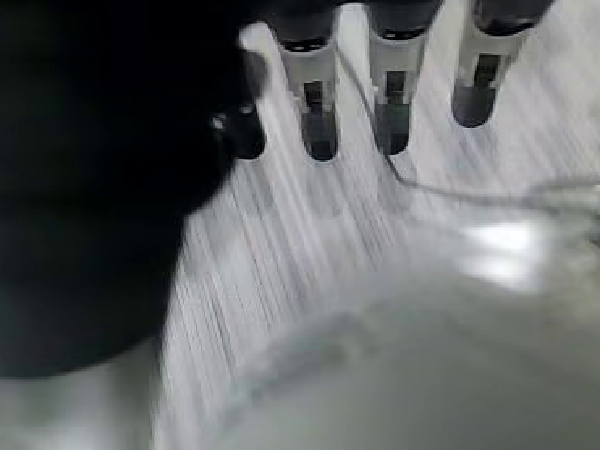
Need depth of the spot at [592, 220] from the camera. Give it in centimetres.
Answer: approximately 56.4 centimetres
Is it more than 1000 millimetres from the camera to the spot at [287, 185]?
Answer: no
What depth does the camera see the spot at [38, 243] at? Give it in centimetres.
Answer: approximately 7.1 centimetres
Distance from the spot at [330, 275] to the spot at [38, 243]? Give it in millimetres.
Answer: approximately 557 millimetres
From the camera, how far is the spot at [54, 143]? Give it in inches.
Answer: approximately 2.5 inches
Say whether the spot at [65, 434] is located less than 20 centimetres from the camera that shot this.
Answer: yes
